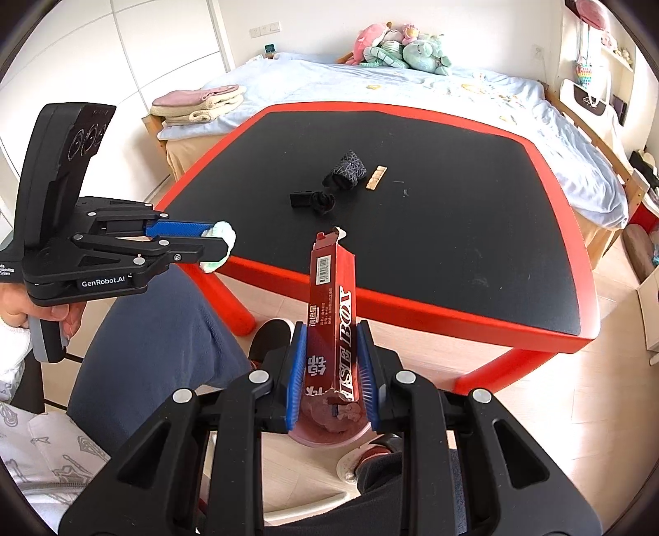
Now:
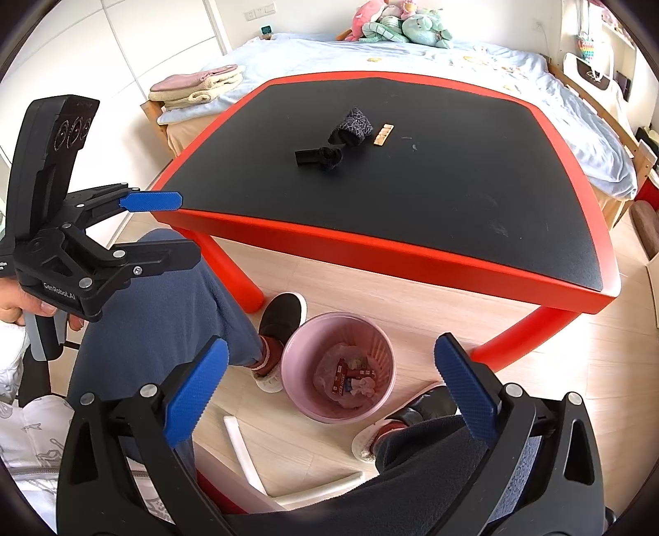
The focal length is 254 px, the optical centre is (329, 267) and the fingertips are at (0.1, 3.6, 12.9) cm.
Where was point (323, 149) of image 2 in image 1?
[316, 193]
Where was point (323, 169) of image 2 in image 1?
[316, 214]
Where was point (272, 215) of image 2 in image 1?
[265, 262]
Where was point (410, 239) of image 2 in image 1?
[395, 291]
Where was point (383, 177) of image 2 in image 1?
[373, 225]
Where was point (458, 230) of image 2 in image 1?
[441, 282]
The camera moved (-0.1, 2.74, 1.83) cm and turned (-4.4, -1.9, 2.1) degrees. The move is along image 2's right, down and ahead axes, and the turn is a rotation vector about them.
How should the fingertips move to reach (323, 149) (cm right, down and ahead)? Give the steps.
Match in image 1: (316, 193)
Lens distortion: too large to triangulate
Depth ≈ 27.5 cm
Right of the camera ≈ -0.7 cm
Down from the camera ≈ -13.8 cm
Offset = (right, down, depth) - fingertips = (-0.7, -13.8, 27.5) - (0.1, 3.6, 12.9) = (-0.8, -17.4, 14.6) cm
Between the fingers? no
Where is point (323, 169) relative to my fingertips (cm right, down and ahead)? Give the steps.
Match in image 1: (316, 214)
Lens distortion: too large to triangulate
Depth ≈ 29.0 cm
Right of the camera ≈ -0.7 cm
Down from the camera ≈ -11.8 cm
Offset = (right, down, depth) - fingertips = (-0.7, -11.8, 29.0) - (0.1, 3.6, 12.9) = (-0.8, -15.4, 16.1) cm
Between the fingers? no
